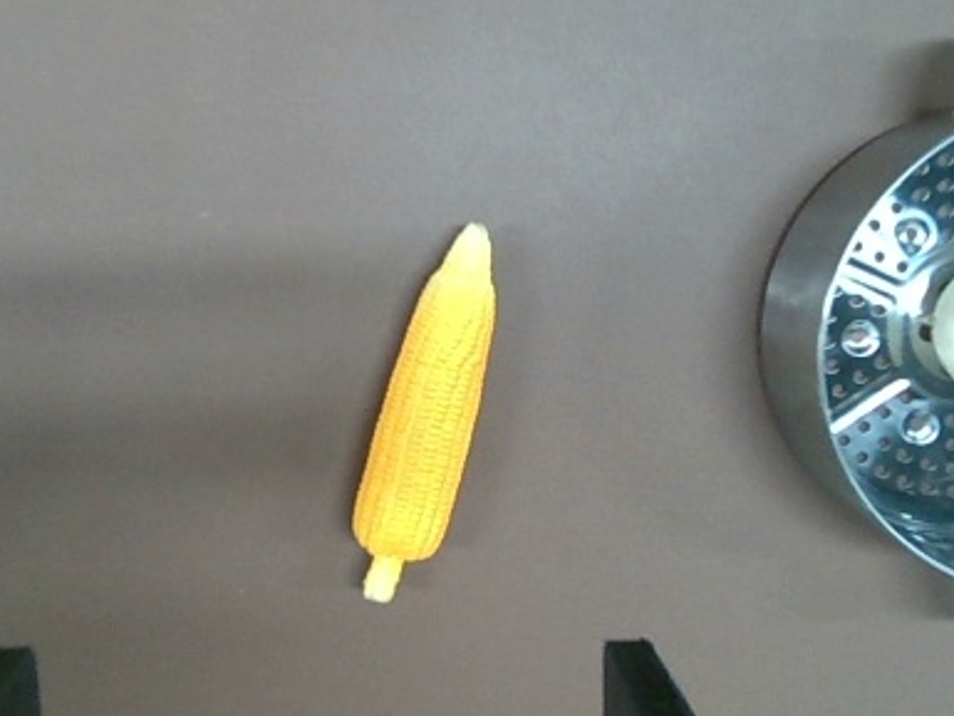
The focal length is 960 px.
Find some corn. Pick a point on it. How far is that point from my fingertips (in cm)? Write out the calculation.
Where the fingertips would meet: at (324, 657), depth ≈ 16.4 cm
Corn: at (412, 476), depth ≈ 50.2 cm
Forward = object depth − fingertip depth = 50.2 − 16.4 = 33.8 cm
Right of the fingertips ≈ 2.4 cm
Down from the fingertips ≈ 2.8 cm
Distance = √(forward² + right² + down²) = √(33.8² + 2.4² + 2.8²) = 34.0 cm
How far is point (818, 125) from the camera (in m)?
0.504
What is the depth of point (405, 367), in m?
0.503
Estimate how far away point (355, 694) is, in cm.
55.9
